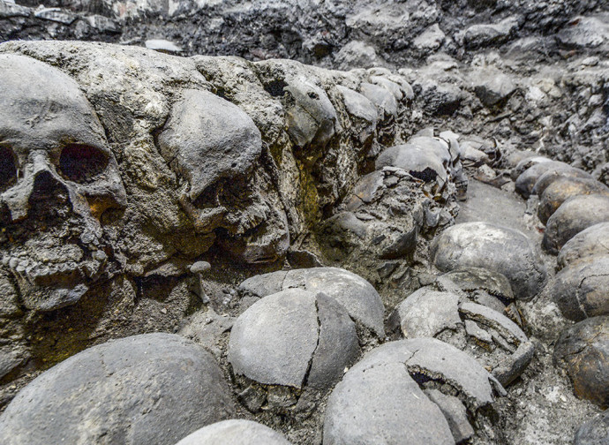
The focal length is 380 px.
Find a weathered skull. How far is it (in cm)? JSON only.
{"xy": [223, 175], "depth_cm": 36.0}
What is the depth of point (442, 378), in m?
0.280
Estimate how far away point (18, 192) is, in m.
0.269
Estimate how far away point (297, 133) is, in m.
0.457
